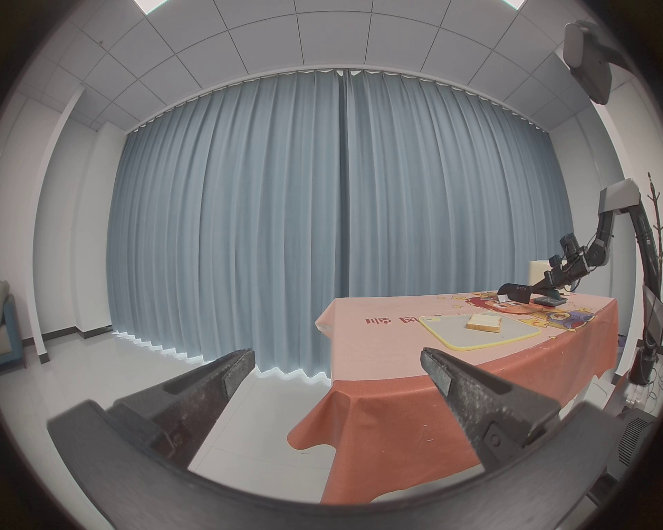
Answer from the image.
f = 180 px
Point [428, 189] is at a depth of 1.21 m.
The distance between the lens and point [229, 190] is 1.30 m.
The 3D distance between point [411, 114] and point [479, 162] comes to 0.74 m.
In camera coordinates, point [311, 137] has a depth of 1.23 m.
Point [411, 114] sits 1.23 m from the camera.
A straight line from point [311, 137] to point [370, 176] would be 0.56 m long.
